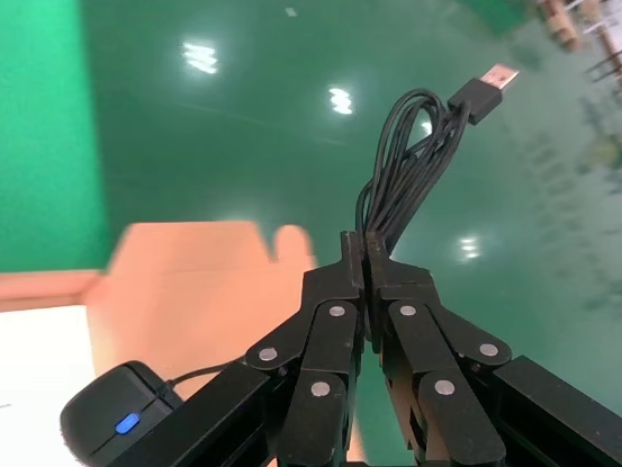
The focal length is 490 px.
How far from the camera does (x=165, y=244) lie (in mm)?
445

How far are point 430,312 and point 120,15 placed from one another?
0.624m

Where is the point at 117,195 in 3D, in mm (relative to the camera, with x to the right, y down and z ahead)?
(-197, -39, 511)

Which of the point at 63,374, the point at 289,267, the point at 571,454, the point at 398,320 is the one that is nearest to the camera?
the point at 571,454

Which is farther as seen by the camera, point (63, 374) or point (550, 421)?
point (63, 374)

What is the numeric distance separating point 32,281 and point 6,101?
0.644ft

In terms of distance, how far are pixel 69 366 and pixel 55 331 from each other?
31 mm

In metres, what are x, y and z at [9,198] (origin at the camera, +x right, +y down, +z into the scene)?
(-0.264, -0.030, 0.441)

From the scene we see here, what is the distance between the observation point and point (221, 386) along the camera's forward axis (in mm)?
91

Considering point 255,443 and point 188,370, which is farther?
point 188,370

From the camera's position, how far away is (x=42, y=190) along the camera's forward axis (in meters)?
0.462

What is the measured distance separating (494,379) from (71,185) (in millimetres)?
477

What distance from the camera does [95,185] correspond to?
49.8 cm

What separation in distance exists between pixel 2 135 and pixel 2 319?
175 millimetres

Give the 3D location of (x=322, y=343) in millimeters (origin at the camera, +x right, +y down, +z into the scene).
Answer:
(2, 23, 103)

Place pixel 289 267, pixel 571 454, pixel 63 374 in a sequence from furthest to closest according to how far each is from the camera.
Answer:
pixel 289 267
pixel 63 374
pixel 571 454

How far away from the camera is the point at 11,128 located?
1.529 feet

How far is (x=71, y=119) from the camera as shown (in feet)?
1.668

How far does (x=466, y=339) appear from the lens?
0.337ft

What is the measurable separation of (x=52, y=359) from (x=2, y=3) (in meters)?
0.365

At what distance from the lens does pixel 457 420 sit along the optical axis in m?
0.080

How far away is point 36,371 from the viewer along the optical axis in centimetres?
38.9

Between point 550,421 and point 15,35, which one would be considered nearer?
point 550,421
